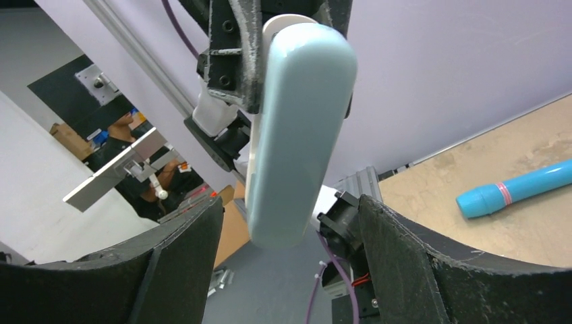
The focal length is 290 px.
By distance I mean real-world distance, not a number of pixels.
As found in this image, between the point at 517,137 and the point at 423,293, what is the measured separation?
0.626 metres

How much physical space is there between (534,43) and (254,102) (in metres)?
0.710

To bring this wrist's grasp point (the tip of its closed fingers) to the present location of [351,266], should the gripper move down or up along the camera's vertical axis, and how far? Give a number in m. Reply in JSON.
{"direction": "down", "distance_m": 0.151}

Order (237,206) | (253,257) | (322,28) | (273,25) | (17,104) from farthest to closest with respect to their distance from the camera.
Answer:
1. (17,104)
2. (237,206)
3. (253,257)
4. (273,25)
5. (322,28)

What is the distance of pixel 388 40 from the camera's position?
1.961 feet

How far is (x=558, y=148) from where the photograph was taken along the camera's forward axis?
483 mm

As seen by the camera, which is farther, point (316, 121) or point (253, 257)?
point (253, 257)

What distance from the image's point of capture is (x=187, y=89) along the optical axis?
0.705 m

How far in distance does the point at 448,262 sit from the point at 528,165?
0.563 meters

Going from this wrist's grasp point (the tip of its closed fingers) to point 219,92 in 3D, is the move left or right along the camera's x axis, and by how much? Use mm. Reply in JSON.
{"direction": "left", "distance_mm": 39}

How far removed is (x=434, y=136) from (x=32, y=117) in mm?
3089

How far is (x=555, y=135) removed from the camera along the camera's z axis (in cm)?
50.5

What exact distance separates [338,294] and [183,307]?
1.533 ft

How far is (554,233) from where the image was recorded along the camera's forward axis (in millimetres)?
391

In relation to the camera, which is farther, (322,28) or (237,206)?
(237,206)

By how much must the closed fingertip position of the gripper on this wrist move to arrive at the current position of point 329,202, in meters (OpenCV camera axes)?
(0.062, 0.032, 0.318)

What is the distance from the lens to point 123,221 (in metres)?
2.635

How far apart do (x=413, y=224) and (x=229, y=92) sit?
0.118 meters

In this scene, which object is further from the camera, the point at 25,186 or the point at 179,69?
the point at 25,186

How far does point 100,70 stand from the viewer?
989 millimetres

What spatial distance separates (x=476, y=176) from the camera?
54.1cm

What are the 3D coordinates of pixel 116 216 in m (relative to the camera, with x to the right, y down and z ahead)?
(-1.574, 0.451, 2.611)

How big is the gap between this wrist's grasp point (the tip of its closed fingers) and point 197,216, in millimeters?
51

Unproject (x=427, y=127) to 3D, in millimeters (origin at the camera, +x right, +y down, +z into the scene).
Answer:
(319, -91, 683)

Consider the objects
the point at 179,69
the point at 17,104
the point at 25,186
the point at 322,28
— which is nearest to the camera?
the point at 322,28

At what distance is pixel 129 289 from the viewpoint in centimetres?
6.5

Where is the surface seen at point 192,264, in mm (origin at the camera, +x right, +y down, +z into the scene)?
(-35, 35, 104)
